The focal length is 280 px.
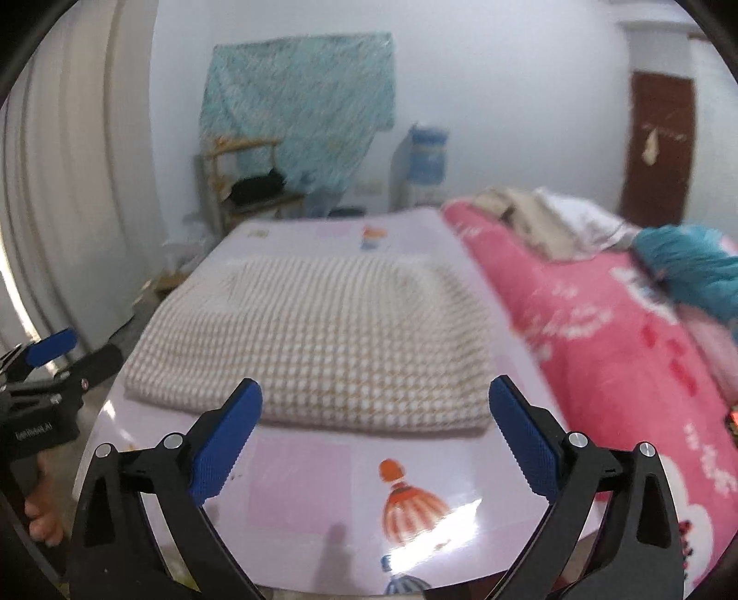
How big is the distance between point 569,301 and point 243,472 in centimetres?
46.6

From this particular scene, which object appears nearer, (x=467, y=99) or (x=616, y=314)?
(x=616, y=314)

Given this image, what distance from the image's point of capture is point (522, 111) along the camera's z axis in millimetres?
1453

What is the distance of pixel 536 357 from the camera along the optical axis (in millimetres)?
302

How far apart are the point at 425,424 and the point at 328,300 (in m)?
0.17

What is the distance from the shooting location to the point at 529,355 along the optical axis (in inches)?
11.81

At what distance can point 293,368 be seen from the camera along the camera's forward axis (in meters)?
0.24

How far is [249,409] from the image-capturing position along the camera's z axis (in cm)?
9.4

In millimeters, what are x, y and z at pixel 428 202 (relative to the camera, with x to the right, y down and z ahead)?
(332, -658, 1725)

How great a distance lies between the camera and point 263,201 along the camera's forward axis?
1194 mm

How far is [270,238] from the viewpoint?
0.62 meters

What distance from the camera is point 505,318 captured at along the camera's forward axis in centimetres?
35.5

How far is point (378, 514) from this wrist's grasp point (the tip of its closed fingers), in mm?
124

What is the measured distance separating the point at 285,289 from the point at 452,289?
20.2 centimetres

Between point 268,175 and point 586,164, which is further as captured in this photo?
point 586,164

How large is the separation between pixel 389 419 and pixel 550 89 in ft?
7.77

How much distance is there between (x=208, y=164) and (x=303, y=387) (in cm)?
181.8

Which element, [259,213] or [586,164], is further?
[586,164]

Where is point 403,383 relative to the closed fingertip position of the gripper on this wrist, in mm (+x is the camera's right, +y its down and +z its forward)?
(22, 31, 112)

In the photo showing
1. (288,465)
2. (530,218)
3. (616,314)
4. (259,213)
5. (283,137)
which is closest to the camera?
(288,465)

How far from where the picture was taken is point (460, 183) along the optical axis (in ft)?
5.79

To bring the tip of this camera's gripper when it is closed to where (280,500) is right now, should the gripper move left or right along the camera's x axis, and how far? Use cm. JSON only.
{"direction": "left", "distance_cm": 7.5}

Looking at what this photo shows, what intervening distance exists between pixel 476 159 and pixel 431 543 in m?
2.02

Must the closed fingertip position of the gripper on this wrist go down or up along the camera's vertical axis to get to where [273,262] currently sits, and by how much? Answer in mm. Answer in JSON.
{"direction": "up", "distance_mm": 101}

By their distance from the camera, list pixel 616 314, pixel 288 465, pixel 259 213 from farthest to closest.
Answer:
pixel 259 213, pixel 616 314, pixel 288 465

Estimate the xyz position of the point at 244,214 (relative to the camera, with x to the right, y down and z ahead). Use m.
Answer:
(-0.581, -0.401, 1.113)

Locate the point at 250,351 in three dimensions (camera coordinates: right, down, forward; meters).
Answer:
(-0.126, 0.046, 0.263)
